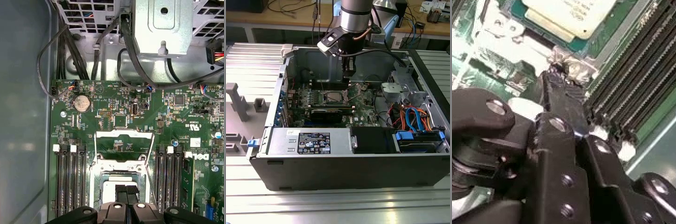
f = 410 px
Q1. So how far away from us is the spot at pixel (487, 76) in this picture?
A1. roughly 23 centimeters

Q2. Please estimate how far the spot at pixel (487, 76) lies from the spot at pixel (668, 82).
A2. roughly 10 centimeters

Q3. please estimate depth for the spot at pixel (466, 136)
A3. roughly 10 centimeters

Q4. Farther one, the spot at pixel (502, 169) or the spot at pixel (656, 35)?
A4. the spot at pixel (656, 35)

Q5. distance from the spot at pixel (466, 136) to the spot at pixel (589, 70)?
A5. roughly 14 centimeters

